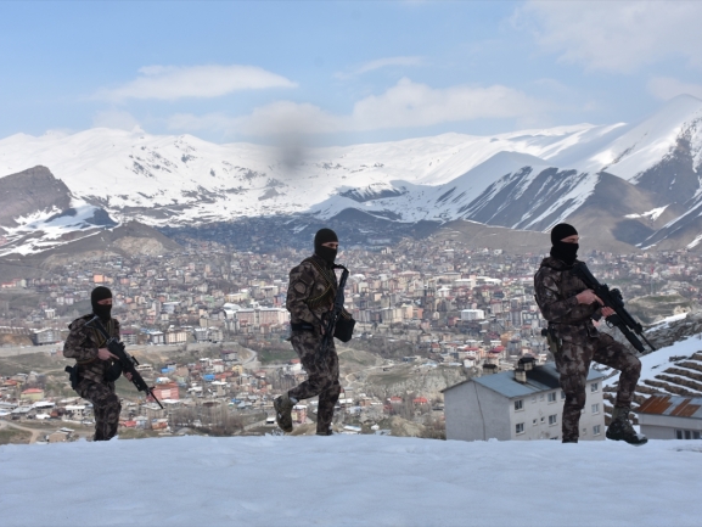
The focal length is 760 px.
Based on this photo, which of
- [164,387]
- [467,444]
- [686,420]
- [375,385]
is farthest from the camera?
[375,385]

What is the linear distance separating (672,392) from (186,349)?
41597 millimetres

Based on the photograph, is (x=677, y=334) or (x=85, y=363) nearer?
(x=85, y=363)

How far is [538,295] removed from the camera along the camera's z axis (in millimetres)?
6549

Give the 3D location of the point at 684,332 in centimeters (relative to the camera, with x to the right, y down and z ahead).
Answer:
(2216, 461, 5019)

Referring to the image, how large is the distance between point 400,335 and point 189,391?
3533 centimetres

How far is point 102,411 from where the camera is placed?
7.54 metres

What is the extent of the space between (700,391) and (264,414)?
62.8ft

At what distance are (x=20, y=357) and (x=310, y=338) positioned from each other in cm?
5385

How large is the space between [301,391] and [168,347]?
59579 mm

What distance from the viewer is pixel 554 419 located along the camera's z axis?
875 inches

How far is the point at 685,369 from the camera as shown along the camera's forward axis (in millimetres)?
35636

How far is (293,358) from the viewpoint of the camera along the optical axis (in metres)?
63.2

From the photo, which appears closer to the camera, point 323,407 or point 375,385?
point 323,407

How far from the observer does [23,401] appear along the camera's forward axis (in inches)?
1521

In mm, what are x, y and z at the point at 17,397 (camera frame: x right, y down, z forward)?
(-17302, 6950, 39945)

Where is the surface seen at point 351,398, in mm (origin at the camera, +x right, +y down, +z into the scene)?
(2, 7523, 42447)

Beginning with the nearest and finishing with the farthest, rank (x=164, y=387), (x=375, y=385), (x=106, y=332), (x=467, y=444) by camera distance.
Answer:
(x=467, y=444), (x=106, y=332), (x=164, y=387), (x=375, y=385)

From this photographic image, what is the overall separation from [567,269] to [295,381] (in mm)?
42421

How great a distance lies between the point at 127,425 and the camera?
1166 inches

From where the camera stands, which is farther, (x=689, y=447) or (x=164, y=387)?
(x=164, y=387)

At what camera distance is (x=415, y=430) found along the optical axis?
101ft

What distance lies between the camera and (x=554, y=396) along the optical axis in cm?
2225
